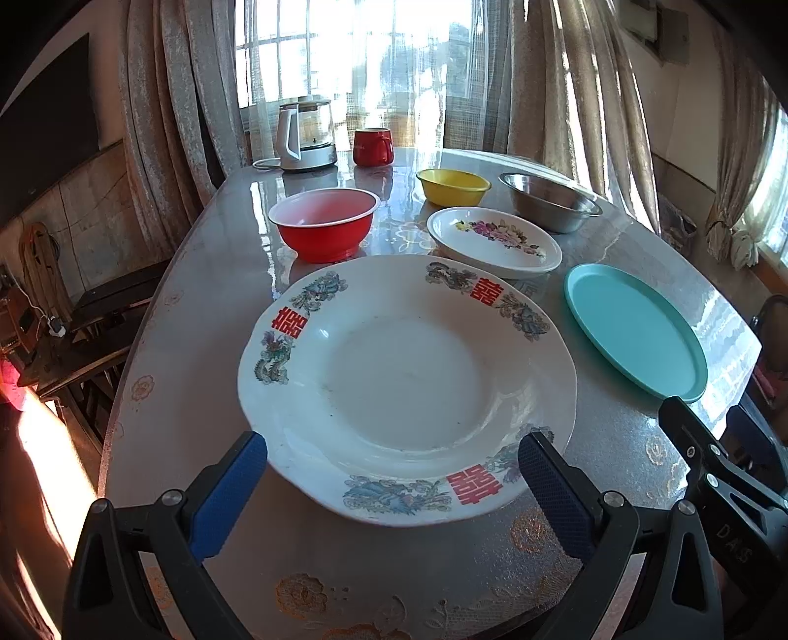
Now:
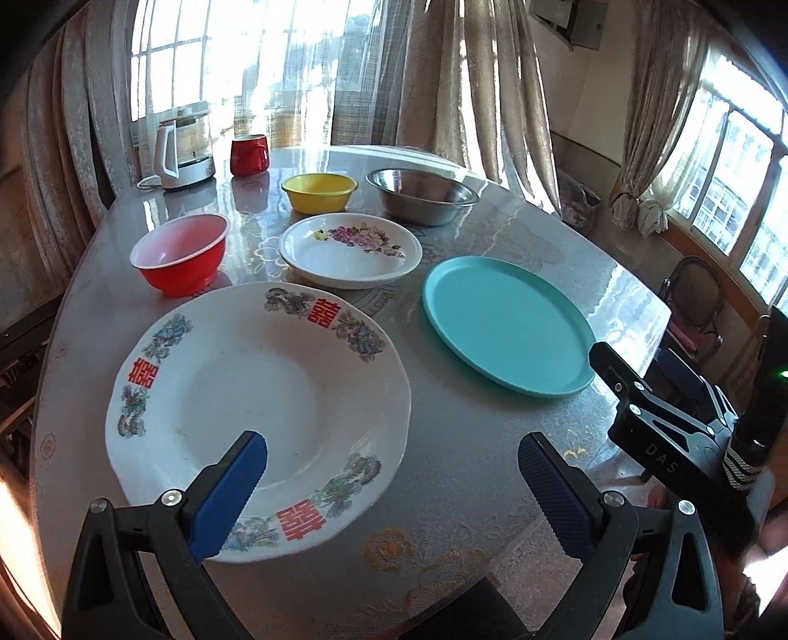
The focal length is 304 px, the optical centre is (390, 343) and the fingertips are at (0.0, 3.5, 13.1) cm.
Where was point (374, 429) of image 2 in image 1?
[540, 405]
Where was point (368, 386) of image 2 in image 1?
[533, 364]
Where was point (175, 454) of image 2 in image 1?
[318, 408]
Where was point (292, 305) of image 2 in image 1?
[454, 280]
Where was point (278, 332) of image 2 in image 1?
[438, 304]
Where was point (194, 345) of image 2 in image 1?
[346, 305]
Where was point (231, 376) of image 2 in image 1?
[386, 340]
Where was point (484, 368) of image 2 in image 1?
[623, 366]
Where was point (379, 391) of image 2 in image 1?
[544, 370]
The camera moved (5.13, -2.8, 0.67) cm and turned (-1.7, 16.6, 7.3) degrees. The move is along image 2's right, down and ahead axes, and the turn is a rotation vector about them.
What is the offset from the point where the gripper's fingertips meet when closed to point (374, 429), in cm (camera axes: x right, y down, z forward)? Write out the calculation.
In image 1: (540, 405)
Lens distortion: too large to triangulate
Depth ~ 16.8 cm
Right of the camera = (x - centre x) * depth / focal length = (374 - 390) * 16.8 / 304 = -0.9 cm
Down from the camera = (y - centre y) * depth / focal length = (429 - 343) * 16.8 / 304 = 4.8 cm
Offset = (right, down, depth) - fingertips = (-0.9, 4.8, 16.8) - (0.0, 3.5, 13.1) = (-0.9, 1.3, 3.7) cm
Between the fingers? no
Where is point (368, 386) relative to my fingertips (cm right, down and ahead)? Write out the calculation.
In image 1: (533, 364)
Lens distortion: too large to triangulate
Depth ~ 19.1 cm
Right of the camera = (x - centre x) * depth / focal length = (368 - 390) * 19.1 / 304 = -1.4 cm
Down from the camera = (y - centre y) * depth / focal length = (386 - 343) * 19.1 / 304 = 2.7 cm
Offset = (right, down, depth) - fingertips = (-1.4, 2.7, 19.1) - (0.0, 3.5, 13.1) = (-1.4, -0.8, 6.0) cm
Between the fingers? no
